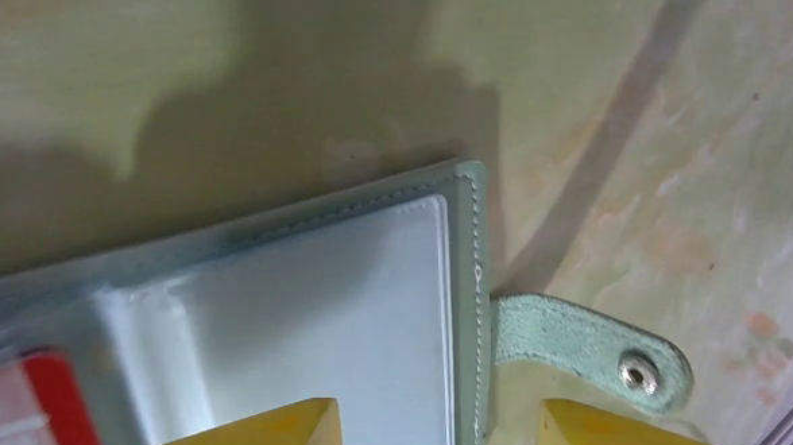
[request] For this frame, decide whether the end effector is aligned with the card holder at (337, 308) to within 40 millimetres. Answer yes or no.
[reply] Yes
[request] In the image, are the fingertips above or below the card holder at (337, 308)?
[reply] The fingertips appear below the card holder at (337, 308) in the image.
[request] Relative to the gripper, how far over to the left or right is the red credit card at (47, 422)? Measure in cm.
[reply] From here, 5.5 centimetres to the left.
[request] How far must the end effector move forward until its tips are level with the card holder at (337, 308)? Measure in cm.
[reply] 1.1 centimetres from the fingertips.
